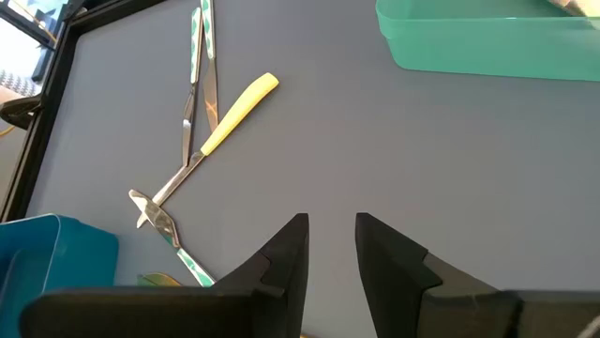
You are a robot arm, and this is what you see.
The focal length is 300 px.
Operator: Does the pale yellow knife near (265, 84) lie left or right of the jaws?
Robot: left
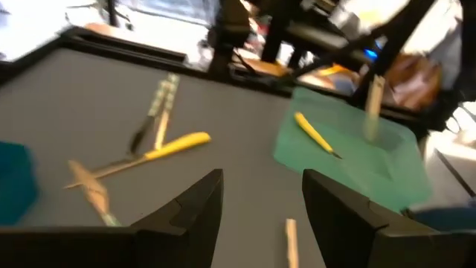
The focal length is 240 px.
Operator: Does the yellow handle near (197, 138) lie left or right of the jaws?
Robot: left
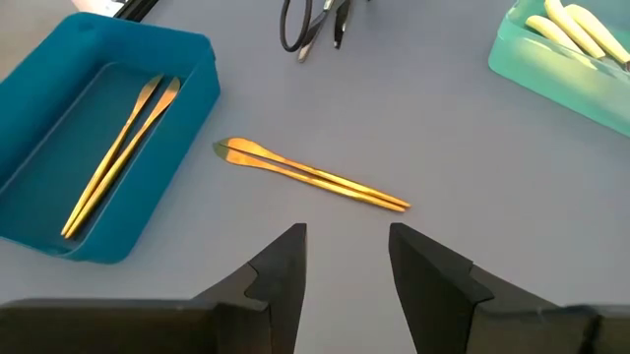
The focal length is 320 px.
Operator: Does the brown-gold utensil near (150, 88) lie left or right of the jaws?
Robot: left
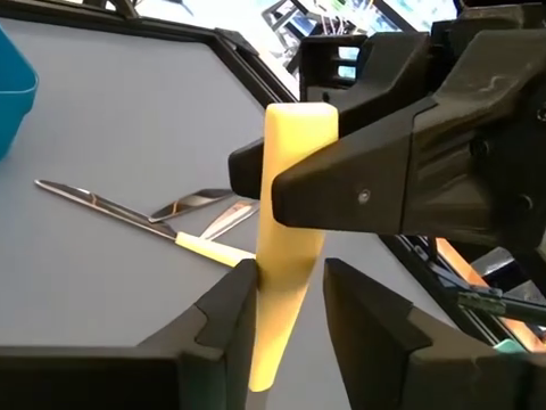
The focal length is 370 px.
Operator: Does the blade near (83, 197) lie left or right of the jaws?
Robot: left
